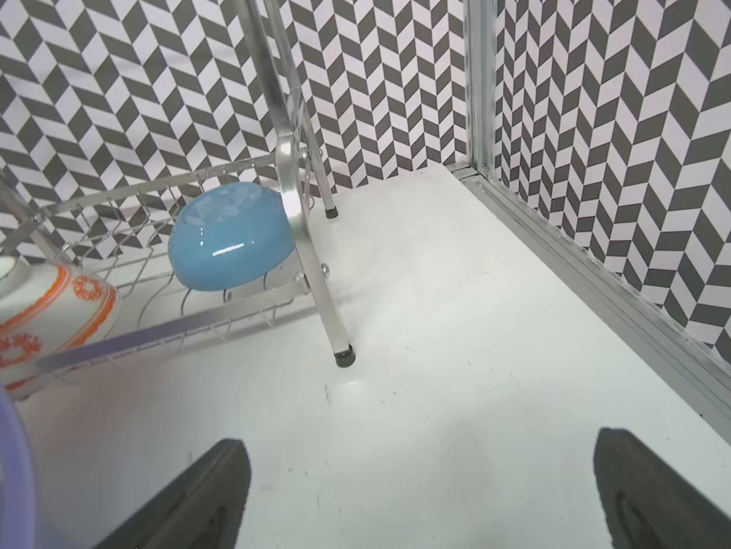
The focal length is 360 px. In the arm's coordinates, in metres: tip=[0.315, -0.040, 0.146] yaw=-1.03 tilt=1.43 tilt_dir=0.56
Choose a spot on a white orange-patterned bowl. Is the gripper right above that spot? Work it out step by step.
White orange-patterned bowl: at (28, 311)
Where the gripper would land: below the image
Offset right in the image ≈ -0.257 m
Offset up in the image ≈ 0.118 m
Image right, in the arm's axes = (cos(yaw), sin(yaw)) = (cos(-1.03), sin(-1.03)) = (0.515, -0.857)
Image up, in the arm's axes = (-sin(yaw), cos(yaw)) = (0.857, 0.515)
Move = offset right × image right + offset up × image up = -0.257 × (0.515, -0.857) + 0.118 × (0.857, 0.515) = (-0.031, 0.281) m
Target = tip + move = (0.315, -0.040) + (-0.031, 0.281) = (0.284, 0.241) m
Distance to move = √((-0.031)² + 0.281²) = 0.283 m
Lined up (within 0.02 m)? 0.283 ≥ 0.02, so no
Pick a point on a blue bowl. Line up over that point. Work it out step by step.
Blue bowl: at (230, 240)
Where the gripper would land: below the image
Offset right in the image ≈ -0.147 m
Offset up in the image ≈ 0.187 m
Image right, in the arm's axes = (cos(yaw), sin(yaw)) = (cos(-1.03), sin(-1.03)) = (0.515, -0.857)
Image up, in the arm's axes = (-sin(yaw), cos(yaw)) = (0.857, 0.515)
Move = offset right × image right + offset up × image up = -0.147 × (0.515, -0.857) + 0.187 × (0.857, 0.515) = (0.085, 0.222) m
Target = tip + move = (0.315, -0.040) + (0.085, 0.222) = (0.400, 0.182) m
Distance to move = √(0.085² + 0.222²) = 0.238 m
Lined up to begin with (within 0.02 m)? 0.238 ≥ 0.02, so no
